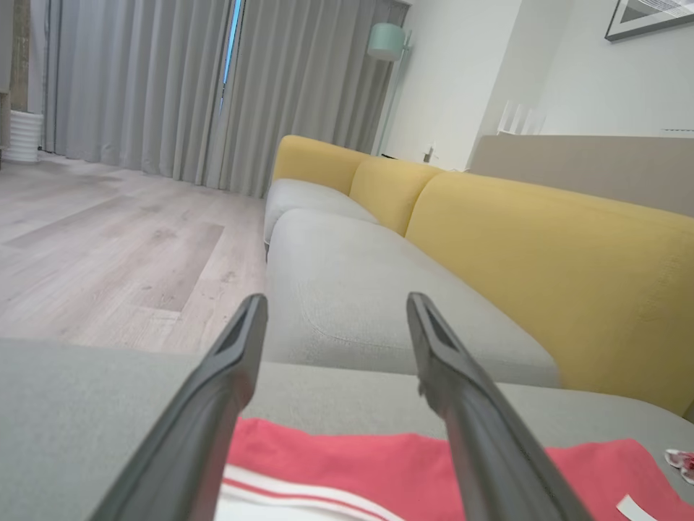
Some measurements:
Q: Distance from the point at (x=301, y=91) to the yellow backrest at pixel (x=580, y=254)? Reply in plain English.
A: It's about 3.13 m.
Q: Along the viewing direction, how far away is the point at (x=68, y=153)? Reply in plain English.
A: The point at (x=68, y=153) sits about 3.04 m away.
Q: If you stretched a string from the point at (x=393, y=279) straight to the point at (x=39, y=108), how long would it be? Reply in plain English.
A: approx 3.65 m
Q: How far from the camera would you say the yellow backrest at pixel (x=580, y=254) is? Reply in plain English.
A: Estimated at 0.79 m.
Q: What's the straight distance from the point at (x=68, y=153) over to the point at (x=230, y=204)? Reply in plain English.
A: Roughly 1.62 m.
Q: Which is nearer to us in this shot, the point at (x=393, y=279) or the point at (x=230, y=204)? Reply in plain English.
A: The point at (x=393, y=279) is in front.
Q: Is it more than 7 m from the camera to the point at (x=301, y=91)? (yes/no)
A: No
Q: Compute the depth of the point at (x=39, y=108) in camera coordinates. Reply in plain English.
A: 2.86 m, roughly.
